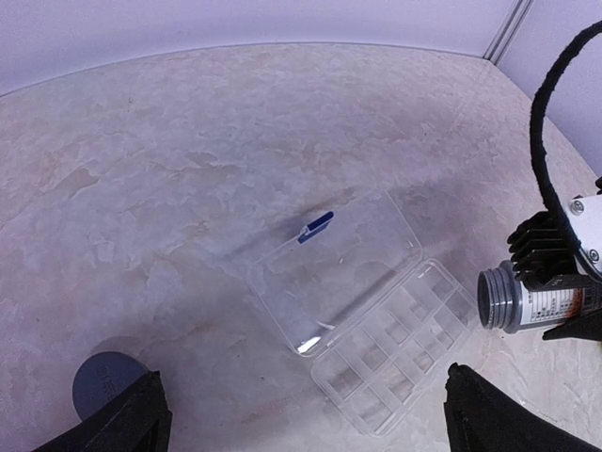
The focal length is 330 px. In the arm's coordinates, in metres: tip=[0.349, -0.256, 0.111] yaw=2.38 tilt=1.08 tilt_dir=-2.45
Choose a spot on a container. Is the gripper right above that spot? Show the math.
Container: pixel (379, 315)
Spot straight below the gripper: (268, 410)
Error right in the image ≈ 0.077 m
Error up in the image ≈ 0.065 m
Image right, in the arm's axes = (cos(yaw), sin(yaw)) = (cos(2.38), sin(2.38)) = (-0.724, 0.690)
Image up, in the arm's axes = (-sin(yaw), cos(yaw)) = (-0.690, -0.724)
Move = error right × image right + error up × image up = 0.077 × (-0.724, 0.690) + 0.065 × (-0.690, -0.724) = (-0.101, 0.006) m
Goal = tip + move = (0.349, -0.256) + (-0.101, 0.006) = (0.248, -0.250) m
Distance to move = √((-0.101)² + 0.006²) = 0.101 m
Lined up (within 0.02 m)? 0.101 ≥ 0.02, so no
